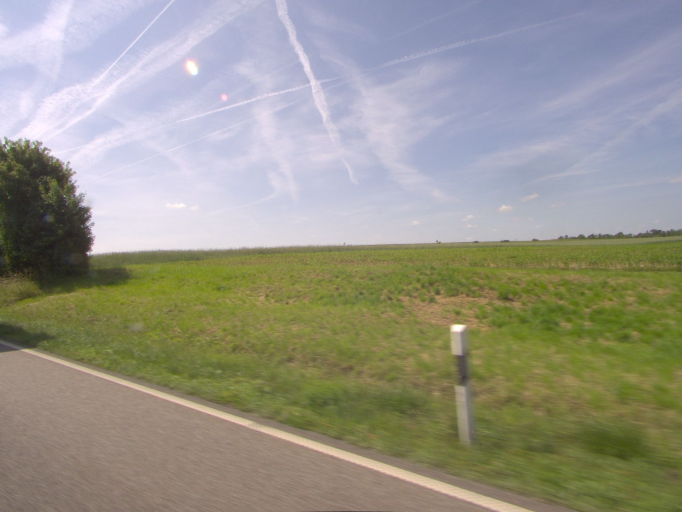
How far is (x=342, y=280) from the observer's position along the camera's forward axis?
1702 cm

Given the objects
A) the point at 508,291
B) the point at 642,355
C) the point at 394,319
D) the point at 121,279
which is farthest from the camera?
the point at 121,279

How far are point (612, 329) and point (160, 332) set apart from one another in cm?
1048

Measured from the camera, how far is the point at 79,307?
1367 cm

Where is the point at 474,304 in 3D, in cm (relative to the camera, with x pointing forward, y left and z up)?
(1322, -425, -146)

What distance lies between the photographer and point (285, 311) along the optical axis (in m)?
12.0

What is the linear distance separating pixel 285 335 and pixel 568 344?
18.6 ft

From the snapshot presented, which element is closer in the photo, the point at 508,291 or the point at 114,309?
the point at 114,309

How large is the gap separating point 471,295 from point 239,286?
355 inches

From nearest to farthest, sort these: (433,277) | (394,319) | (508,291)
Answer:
1. (394,319)
2. (508,291)
3. (433,277)

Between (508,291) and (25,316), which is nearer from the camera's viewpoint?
(25,316)

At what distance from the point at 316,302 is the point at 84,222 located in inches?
519

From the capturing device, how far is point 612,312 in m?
11.6

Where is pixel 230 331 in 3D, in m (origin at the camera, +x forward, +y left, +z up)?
(9.06, 2.38, -1.57)

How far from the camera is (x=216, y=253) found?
46.4 metres

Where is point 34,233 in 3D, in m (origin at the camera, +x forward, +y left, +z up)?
(19.16, 13.86, 0.99)

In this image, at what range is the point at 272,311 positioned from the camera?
1189cm

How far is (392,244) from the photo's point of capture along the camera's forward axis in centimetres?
6309

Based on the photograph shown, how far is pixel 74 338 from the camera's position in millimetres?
8384

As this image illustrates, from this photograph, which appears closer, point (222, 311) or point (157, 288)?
point (222, 311)

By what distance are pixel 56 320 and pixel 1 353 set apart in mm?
3686

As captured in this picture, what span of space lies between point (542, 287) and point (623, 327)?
4836 mm

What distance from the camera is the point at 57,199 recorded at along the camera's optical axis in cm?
1919
